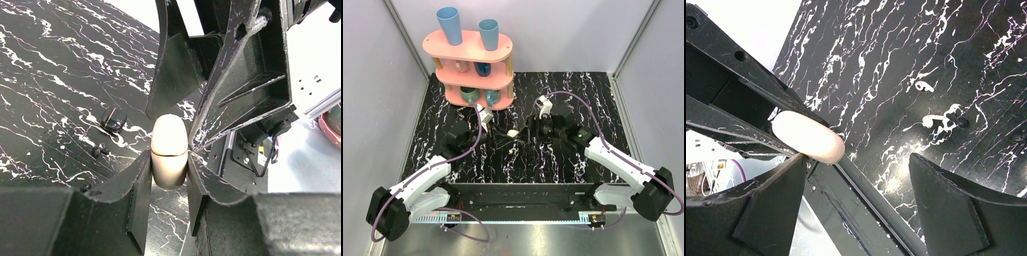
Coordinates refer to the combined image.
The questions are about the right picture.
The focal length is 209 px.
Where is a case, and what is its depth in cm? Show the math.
Pixel: (808, 137)
Endpoints: (773, 119), (843, 154)
Size in pixels = sqrt((843 - 773)^2 + (154 - 119)^2) = 78 px
Real size ≈ 5.4 cm
Depth = focal length * real size / size in pixels = 209 * 5.4 / 78 = 14.5 cm
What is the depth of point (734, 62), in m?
0.148
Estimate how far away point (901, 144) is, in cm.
36.4
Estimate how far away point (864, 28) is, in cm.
43.7
